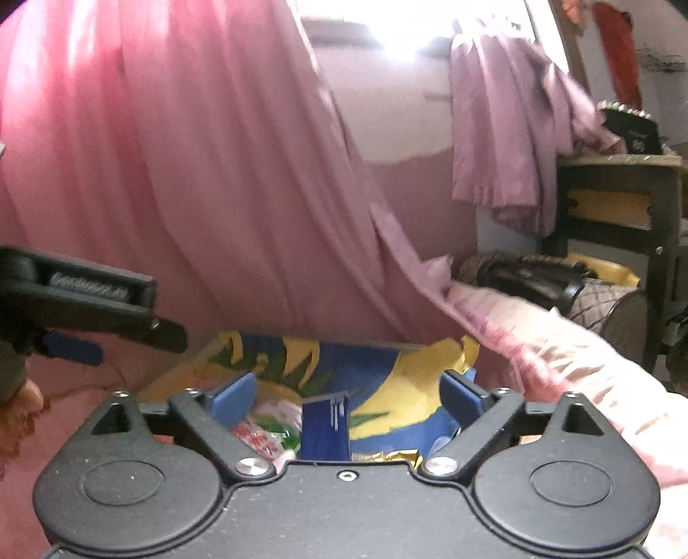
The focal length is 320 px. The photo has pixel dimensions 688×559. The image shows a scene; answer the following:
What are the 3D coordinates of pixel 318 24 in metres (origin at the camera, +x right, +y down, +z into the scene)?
(-0.056, -0.535, 0.461)

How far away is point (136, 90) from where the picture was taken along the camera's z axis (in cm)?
31.3

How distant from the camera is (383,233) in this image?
39.6 cm

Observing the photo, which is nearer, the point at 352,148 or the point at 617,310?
the point at 617,310

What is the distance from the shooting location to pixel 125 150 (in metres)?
0.38

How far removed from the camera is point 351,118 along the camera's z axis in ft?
1.74

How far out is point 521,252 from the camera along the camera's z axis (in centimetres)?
67.4

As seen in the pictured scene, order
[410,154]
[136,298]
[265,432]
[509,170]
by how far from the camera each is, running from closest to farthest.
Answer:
[136,298], [265,432], [509,170], [410,154]

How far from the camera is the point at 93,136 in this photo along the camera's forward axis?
0.35 metres

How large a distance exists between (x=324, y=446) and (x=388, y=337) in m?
0.20

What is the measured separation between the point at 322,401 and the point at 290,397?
5.3 cm

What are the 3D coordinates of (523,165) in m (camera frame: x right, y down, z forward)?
(0.331, -0.247, 0.500)

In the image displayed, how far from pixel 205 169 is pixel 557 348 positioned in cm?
45.7

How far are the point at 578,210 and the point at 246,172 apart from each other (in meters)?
0.69

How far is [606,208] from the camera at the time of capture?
483mm

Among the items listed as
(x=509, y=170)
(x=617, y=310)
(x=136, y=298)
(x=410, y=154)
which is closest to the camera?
(x=136, y=298)

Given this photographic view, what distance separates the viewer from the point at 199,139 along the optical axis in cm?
35.7

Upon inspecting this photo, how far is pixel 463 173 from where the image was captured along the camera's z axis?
585mm

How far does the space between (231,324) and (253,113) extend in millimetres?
311

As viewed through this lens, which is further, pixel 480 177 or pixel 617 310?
pixel 480 177

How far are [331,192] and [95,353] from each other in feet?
1.02

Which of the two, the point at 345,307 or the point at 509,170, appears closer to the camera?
the point at 345,307

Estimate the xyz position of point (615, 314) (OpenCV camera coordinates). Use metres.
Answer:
(0.325, 0.021, 0.289)
